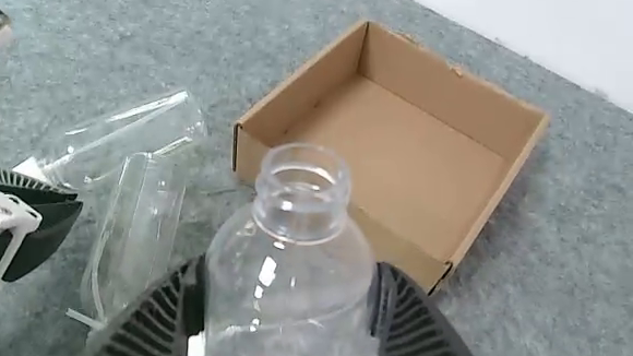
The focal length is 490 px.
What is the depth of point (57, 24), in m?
0.425
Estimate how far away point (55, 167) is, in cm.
32.8
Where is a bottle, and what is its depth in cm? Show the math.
Position in the image: (291, 268)
Opposite edges: (207, 290), (367, 292)
Apparent size = sqrt((367 - 207)**2 + (292 - 290)**2) = 160 px
Physical size ~ 3.9 cm
Distance from the camera = focal length * physical size / apparent size = 490 * 3.9 / 160 = 11.9 cm
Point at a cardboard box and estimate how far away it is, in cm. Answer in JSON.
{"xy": [434, 142], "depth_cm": 38.9}
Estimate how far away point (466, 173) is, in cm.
37.3
